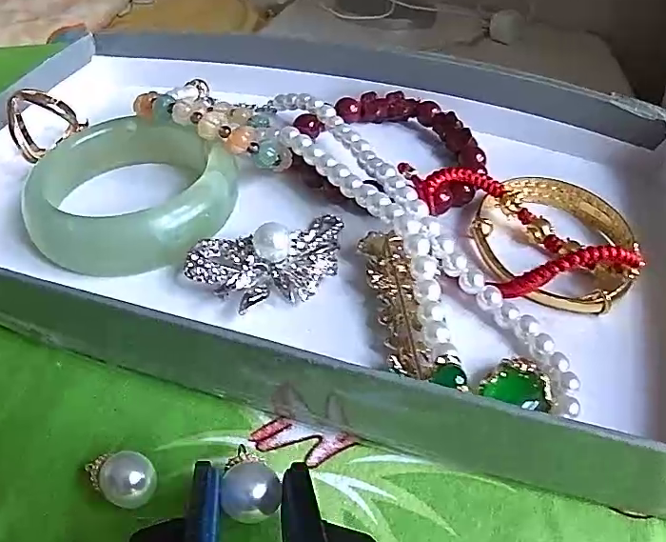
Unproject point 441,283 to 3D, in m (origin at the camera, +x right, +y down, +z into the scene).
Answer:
(0.034, 0.003, 0.180)

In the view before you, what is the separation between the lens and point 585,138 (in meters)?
0.237

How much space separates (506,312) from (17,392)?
14.3 centimetres

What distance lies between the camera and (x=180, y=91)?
0.845ft

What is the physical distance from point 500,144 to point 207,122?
0.412ft

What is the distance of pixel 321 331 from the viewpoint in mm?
166

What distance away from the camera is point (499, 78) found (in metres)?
0.237

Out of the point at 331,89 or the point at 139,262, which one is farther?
the point at 331,89

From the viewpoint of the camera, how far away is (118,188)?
215mm

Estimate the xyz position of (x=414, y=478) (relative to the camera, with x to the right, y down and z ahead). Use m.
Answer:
(0.021, 0.049, 0.134)

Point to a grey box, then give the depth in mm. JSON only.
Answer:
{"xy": [134, 339], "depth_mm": 138}

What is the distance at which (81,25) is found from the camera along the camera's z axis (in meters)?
0.731

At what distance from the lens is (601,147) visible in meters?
0.236

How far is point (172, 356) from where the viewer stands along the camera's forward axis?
13.8 centimetres

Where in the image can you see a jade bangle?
(131, 196)

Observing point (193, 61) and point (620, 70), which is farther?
point (620, 70)

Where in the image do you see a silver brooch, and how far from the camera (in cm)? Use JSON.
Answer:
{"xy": [272, 268], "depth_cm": 17.2}

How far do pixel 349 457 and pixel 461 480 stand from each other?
29mm

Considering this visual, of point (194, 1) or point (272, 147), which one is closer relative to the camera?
point (272, 147)

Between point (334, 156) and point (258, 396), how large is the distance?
106 millimetres
